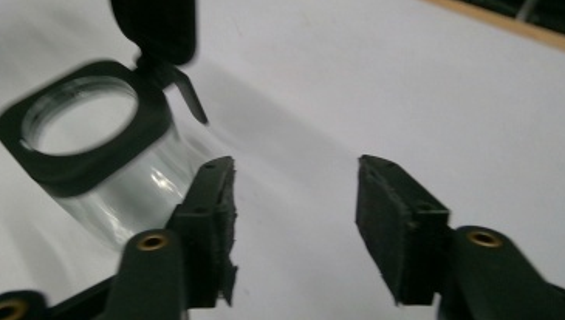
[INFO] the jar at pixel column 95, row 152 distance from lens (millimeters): 146
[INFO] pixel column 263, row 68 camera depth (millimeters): 315
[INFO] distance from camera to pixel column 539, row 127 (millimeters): 267
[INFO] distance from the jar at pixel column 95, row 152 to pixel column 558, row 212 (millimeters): 273
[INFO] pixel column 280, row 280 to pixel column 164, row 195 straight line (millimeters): 95
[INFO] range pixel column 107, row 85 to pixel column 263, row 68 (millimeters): 162
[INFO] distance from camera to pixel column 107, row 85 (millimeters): 180
